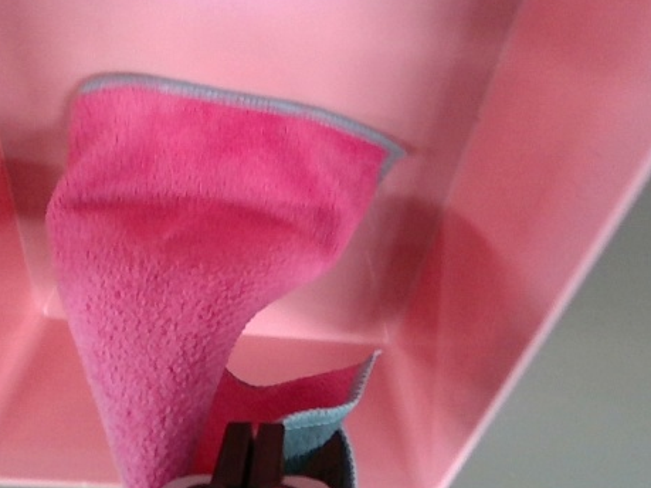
Tell me how far into the scene the surface at <212, 37> sits, measured from the camera. Answer in centimetres. Leave out the unit. -> 23
Say the depth of the surface at <331, 14>. Answer in centimetres. Leave out the unit. -> 22
Estimate the camera's range to the surface at <197, 6>. Answer in centimetres. Leave out the unit. -> 22
